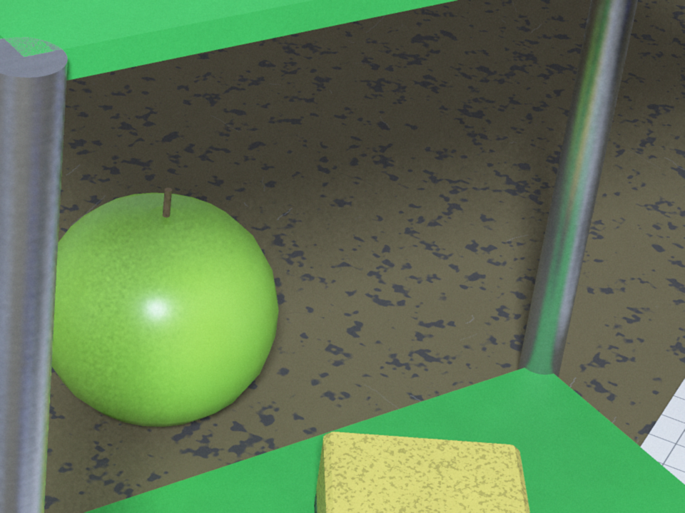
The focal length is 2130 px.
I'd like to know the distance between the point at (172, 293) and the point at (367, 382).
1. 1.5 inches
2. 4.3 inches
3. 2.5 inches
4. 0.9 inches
2.
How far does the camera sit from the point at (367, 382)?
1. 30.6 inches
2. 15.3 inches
1.
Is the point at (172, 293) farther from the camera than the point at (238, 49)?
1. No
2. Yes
1.
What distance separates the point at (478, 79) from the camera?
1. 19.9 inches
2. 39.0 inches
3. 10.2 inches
2.
